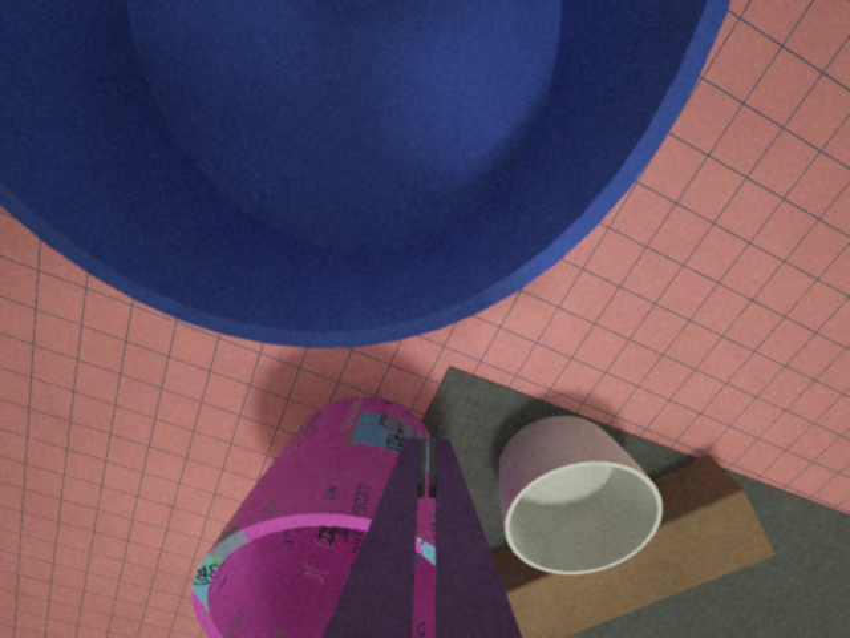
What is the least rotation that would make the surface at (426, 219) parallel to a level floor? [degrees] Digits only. 0
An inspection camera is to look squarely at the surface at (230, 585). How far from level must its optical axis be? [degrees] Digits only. 5
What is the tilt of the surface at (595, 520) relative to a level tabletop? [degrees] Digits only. 82
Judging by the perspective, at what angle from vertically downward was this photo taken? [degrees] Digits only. 22
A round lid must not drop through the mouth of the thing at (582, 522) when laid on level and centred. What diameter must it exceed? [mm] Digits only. 61
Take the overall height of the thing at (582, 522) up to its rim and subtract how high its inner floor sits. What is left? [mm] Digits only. 31
